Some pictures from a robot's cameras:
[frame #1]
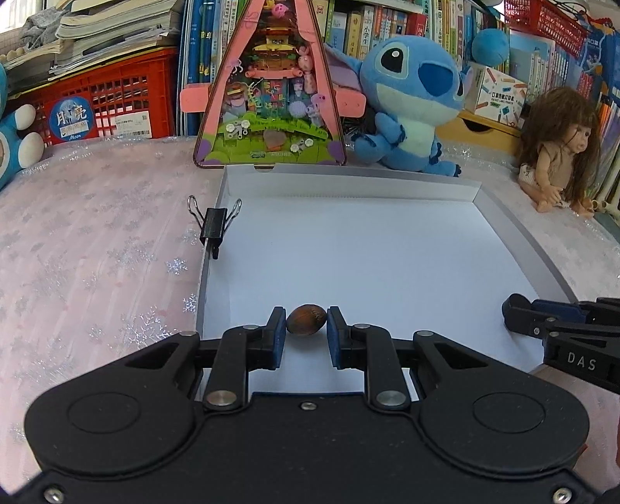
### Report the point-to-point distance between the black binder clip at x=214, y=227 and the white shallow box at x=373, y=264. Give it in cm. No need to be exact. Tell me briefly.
Looks like 12 cm.

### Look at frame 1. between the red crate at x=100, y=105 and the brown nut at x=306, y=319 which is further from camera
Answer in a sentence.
The red crate is deeper.

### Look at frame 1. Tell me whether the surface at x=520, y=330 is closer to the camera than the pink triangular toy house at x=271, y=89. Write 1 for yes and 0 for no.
1

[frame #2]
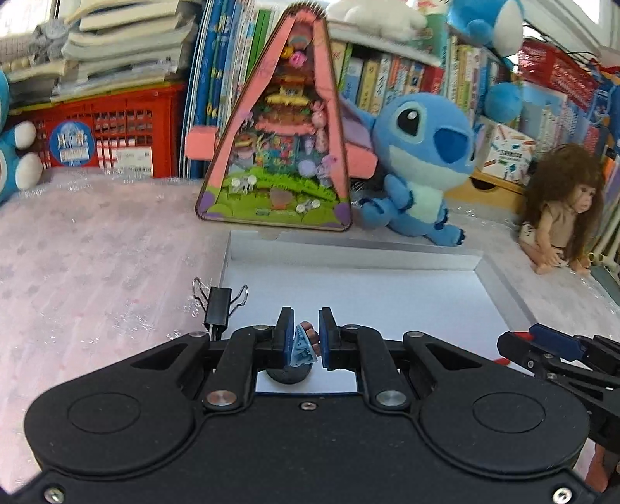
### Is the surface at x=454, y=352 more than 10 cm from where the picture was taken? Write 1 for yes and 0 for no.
0

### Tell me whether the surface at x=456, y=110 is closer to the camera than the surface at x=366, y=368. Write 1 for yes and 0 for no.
0

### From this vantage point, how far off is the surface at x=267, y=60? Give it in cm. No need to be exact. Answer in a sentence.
It's about 23 cm away.

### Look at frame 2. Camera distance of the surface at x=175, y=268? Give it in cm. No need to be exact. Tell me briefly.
Approximately 25 cm.

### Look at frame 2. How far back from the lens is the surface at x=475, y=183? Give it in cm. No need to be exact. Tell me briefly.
Around 44 cm.

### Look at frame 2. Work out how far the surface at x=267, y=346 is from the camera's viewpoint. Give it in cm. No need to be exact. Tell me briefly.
Estimated at 10 cm.

